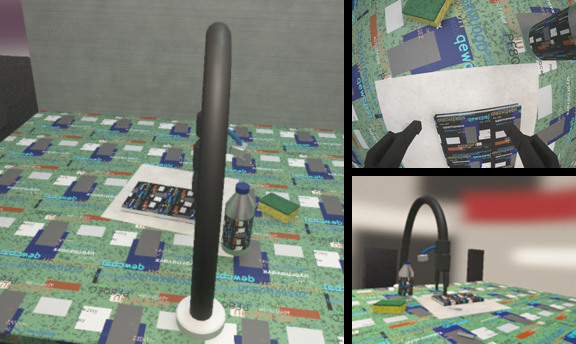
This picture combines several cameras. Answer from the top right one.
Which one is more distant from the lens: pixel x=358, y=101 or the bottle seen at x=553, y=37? pixel x=358, y=101
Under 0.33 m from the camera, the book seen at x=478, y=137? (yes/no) Yes
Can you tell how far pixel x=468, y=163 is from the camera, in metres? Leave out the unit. 0.182
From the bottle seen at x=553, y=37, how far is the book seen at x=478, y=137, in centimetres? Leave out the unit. 18.0
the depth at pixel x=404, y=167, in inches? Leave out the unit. 8.1
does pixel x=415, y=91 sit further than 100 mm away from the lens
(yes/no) Yes
